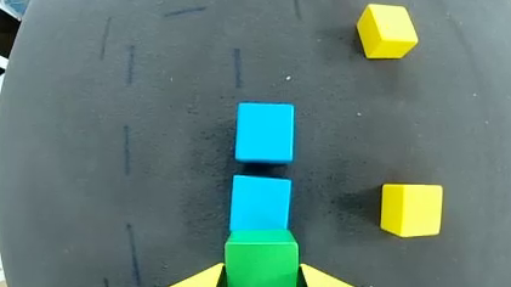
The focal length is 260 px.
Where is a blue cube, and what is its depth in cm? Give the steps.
Location: (265, 123)
Edges: (264, 103), (264, 162)
Apparent size = 162 - 103 = 59 px
Physical size ~ 3.1 cm
Depth = focal length * physical size / apparent size = 260 * 3.1 / 59 = 13.7 cm
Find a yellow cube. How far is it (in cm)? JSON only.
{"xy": [410, 213], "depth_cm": 12.5}
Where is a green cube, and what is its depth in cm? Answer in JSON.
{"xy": [262, 257], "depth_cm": 9.7}
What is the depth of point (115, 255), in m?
0.16
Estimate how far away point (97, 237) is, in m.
0.16
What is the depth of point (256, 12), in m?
0.17
